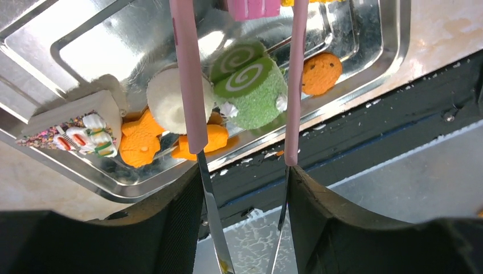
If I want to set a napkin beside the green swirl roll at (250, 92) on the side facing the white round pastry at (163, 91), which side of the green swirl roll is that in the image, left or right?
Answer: Left.
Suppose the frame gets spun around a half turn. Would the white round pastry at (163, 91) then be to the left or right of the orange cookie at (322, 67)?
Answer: Right.
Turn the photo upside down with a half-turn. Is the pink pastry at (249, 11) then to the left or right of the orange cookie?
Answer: Right.
